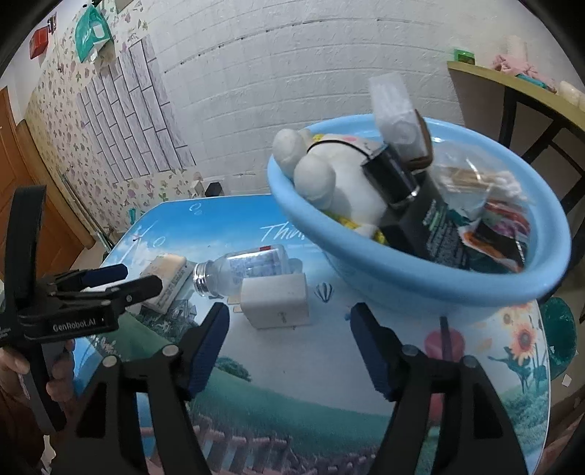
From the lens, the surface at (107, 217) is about 119.7 centimetres away.
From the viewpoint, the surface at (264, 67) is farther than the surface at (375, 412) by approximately 37.6 centimetres.
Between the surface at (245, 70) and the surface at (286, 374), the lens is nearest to the surface at (286, 374).
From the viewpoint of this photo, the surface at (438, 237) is 11.9 centimetres away.
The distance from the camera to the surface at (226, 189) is 84.9 centimetres.
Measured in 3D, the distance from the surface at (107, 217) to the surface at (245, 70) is 140.2 centimetres.
